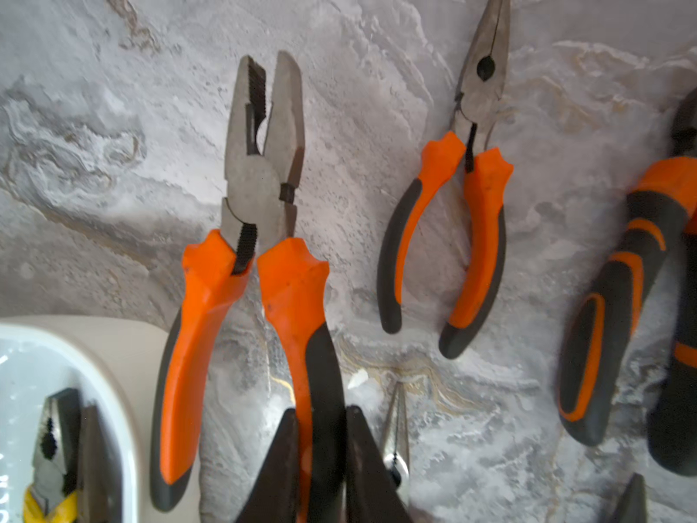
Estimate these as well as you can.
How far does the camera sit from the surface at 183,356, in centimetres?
9.5 cm
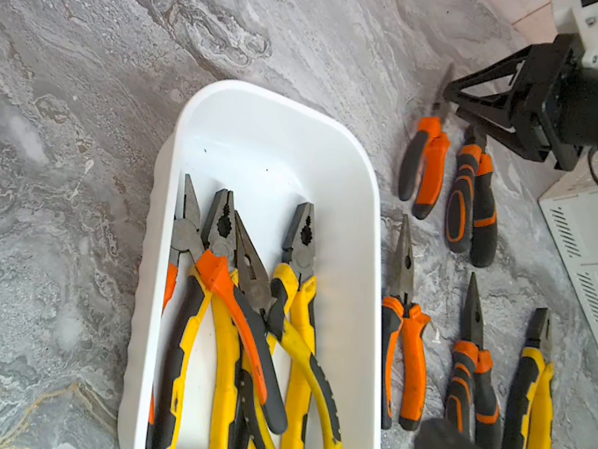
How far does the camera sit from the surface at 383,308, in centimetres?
39.2 cm
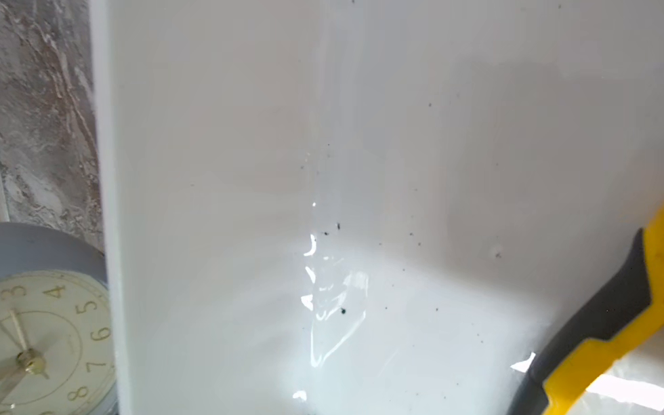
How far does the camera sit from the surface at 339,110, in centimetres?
15.6 cm
